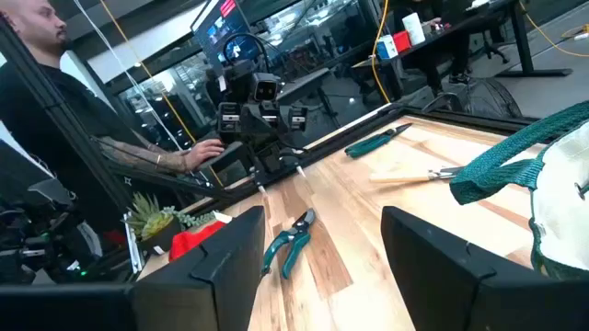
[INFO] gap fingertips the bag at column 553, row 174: 11.6 cm
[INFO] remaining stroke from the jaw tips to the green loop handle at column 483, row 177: 4.3 cm
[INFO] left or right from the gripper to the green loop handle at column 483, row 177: Right
